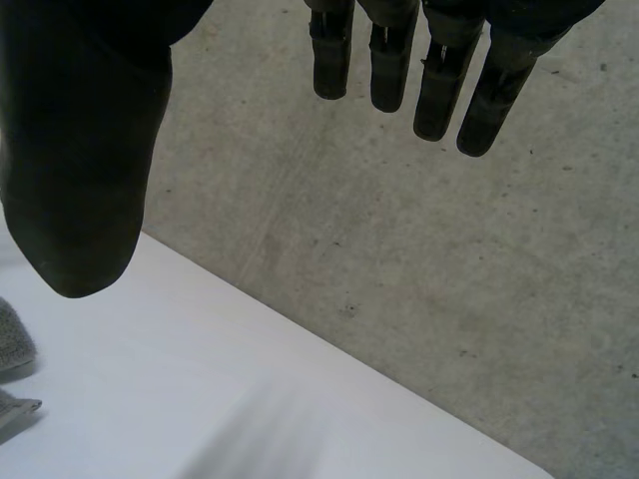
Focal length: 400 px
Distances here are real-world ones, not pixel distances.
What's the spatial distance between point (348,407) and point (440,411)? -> About 18.9 centimeters.
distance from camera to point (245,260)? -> Approximately 74.1 centimeters.
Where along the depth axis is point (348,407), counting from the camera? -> 58.1 centimeters from the camera.
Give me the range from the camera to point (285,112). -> It's about 69.6 centimeters away.
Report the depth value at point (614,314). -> Its depth is about 59.9 centimeters.
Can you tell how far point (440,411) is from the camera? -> 66.6 centimeters, roughly.
